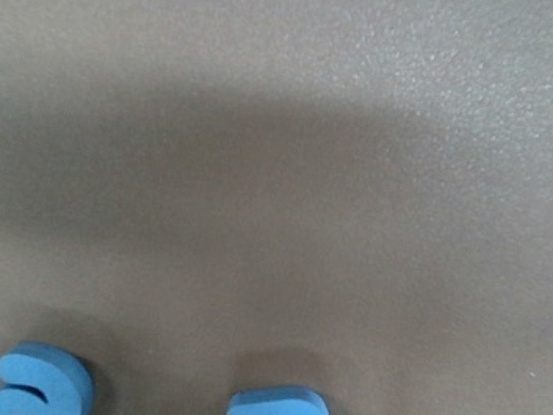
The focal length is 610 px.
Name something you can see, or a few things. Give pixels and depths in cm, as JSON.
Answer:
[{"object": "table", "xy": [426, 113], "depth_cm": 13.2}]

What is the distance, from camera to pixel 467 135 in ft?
0.433

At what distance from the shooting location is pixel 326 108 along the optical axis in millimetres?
133

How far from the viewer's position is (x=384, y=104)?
0.132 metres

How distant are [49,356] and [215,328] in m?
0.039

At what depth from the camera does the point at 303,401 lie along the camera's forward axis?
0.447ft

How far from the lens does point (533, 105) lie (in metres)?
0.130

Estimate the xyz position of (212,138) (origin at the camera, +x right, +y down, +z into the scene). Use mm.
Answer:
(-14, -15, 136)

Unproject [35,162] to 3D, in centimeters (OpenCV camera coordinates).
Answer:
(-5.4, -1.0, 14.0)

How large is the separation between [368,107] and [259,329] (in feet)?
0.185

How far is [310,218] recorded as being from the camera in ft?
0.449

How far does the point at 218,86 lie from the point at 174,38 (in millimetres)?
14

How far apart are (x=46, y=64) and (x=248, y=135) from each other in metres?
0.046

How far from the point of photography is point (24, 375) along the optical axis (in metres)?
0.140

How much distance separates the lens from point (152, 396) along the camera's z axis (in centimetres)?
14.5
